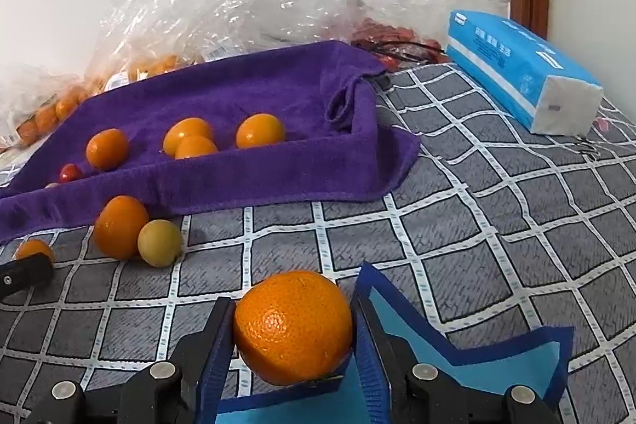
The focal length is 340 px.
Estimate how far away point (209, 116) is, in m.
0.305
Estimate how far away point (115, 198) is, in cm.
18.8
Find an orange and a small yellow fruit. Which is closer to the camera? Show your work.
Orange: at (292, 324), depth ≈ 9.9 cm
Small yellow fruit: at (158, 237), depth ≈ 17.7 cm
Depths: 9.9 < 17.7
Closer to the camera: orange
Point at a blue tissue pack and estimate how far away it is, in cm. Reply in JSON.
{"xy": [548, 91], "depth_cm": 18.0}
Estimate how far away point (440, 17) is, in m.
0.353
